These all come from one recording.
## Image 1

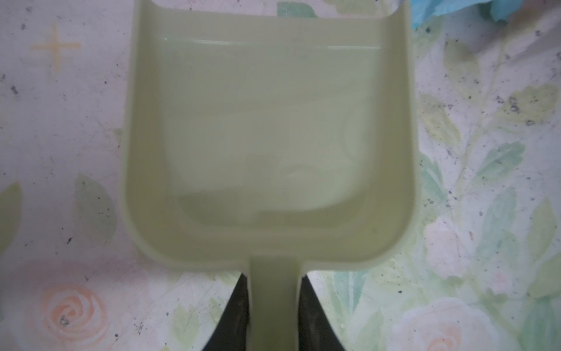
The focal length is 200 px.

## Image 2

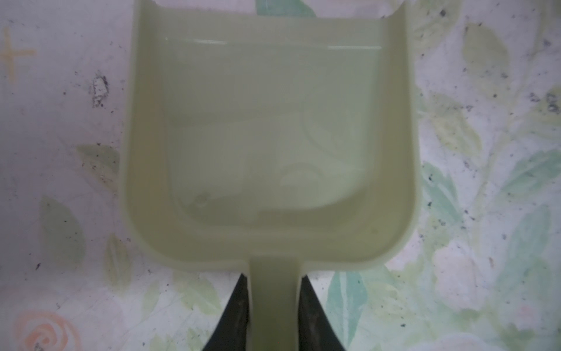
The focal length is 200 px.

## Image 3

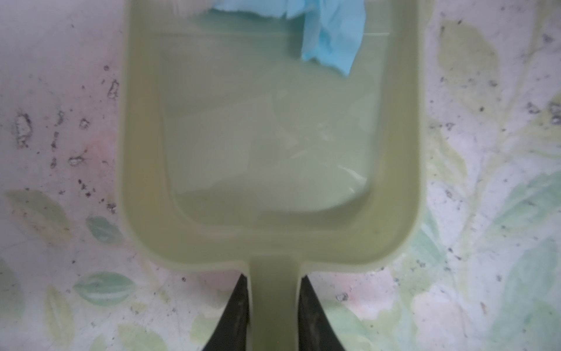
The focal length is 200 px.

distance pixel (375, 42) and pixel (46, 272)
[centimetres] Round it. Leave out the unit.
22
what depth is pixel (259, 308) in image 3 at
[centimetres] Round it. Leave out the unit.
8
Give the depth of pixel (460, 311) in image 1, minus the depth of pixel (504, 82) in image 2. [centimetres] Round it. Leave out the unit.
3
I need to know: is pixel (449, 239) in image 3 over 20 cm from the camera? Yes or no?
no
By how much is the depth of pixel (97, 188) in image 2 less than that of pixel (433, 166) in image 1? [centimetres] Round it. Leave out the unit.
2
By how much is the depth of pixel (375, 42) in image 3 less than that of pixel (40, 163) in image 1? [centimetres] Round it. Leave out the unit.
4
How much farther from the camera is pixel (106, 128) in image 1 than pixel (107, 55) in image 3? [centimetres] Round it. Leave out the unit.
3
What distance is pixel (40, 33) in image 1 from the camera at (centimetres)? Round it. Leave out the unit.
14
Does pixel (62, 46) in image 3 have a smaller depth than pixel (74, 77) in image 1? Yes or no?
yes
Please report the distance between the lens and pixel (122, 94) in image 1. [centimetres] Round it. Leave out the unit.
14
